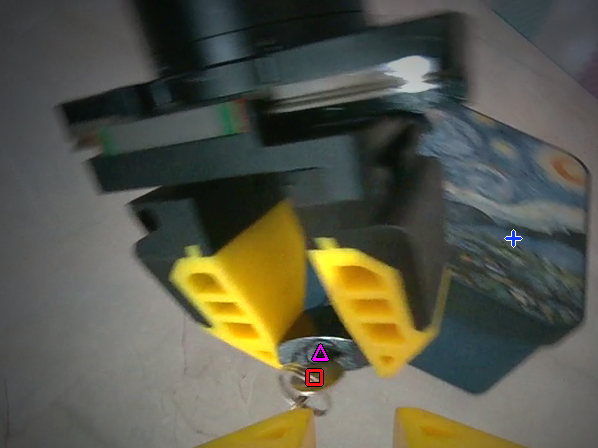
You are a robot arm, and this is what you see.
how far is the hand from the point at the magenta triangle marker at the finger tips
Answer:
Approx. 4.4 cm
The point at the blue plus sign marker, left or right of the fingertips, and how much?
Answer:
7.3 cm to the right
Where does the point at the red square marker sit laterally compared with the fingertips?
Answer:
1.2 cm to the left
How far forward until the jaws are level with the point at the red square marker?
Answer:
Approx. 4.1 cm
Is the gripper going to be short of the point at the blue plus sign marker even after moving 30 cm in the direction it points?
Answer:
No
